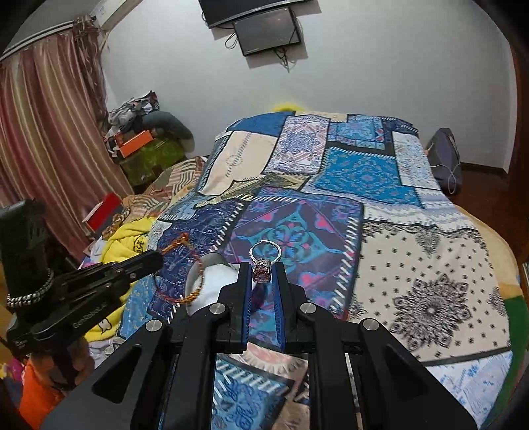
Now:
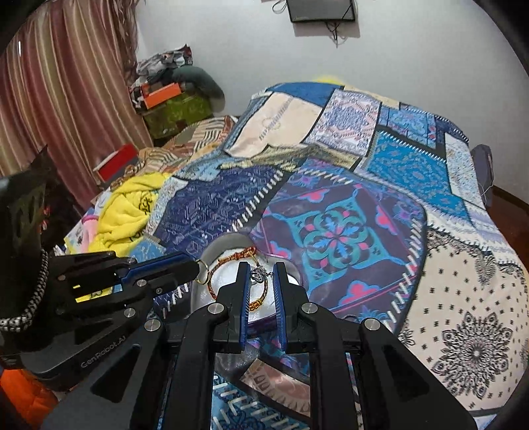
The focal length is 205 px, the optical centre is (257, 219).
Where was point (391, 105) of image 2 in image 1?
[339, 120]
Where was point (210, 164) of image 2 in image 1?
[188, 205]
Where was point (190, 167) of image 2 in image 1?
[172, 209]
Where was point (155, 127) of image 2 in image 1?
[133, 174]
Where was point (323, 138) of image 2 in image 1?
[280, 165]
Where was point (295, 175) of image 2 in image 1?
[252, 203]
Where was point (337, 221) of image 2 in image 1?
[285, 232]
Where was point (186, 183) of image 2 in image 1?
[170, 223]
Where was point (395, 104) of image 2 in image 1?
[343, 118]
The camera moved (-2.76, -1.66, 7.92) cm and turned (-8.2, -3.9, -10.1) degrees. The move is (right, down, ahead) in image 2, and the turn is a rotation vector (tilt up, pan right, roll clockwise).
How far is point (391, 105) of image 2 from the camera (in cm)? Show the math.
Same point in image 1: (339, 120)
Lens distortion: too large to triangulate
Estimated depth ≈ 47.7 cm
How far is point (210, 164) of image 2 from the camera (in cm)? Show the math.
Same point in image 1: (188, 205)
Lens distortion: small
Without the rotation = (188, 205) rotated by (8.2, 3.9, 10.1) degrees = (208, 165)
Shift in x = 208 - 210 = -2 px, too small to triangulate
Estimated depth ≈ 39.7 cm
